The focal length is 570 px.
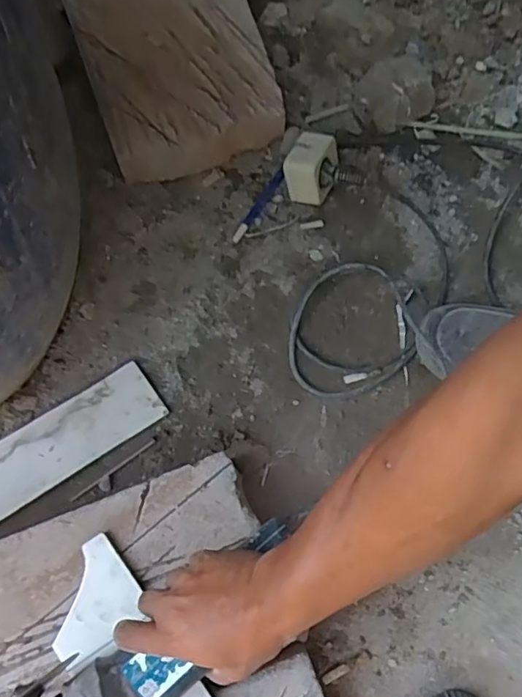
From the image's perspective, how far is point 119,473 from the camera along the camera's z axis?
2.086 feet

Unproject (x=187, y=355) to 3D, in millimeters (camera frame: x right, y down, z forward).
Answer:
(-83, 11, 679)

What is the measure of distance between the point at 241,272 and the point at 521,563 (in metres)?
0.470

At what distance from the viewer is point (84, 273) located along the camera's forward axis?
0.680m

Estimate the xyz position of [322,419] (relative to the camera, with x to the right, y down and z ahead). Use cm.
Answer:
(7.2, 8.4, 65.2)

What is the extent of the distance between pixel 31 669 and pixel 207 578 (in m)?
0.207

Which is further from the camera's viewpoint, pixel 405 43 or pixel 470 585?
pixel 405 43

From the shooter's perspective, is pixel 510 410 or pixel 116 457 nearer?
pixel 510 410

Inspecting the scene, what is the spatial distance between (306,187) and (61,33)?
359mm

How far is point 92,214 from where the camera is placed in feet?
2.340

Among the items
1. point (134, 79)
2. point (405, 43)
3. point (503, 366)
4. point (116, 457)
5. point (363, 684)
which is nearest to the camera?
point (503, 366)

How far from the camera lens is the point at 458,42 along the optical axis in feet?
2.675

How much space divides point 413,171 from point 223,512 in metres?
0.499

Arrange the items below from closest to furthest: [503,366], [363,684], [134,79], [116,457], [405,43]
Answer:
[503,366] < [363,684] < [116,457] < [134,79] < [405,43]

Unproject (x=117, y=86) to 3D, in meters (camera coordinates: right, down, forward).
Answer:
(-0.156, -0.287, 0.706)

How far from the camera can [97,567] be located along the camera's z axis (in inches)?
20.41

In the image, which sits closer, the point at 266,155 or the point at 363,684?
the point at 363,684

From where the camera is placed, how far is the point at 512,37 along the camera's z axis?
788 mm

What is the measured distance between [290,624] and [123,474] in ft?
1.020

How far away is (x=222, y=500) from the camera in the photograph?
55.2 centimetres

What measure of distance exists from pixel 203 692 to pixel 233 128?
0.597m

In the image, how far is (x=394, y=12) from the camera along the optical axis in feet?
2.717

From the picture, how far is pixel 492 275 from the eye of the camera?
0.693 metres
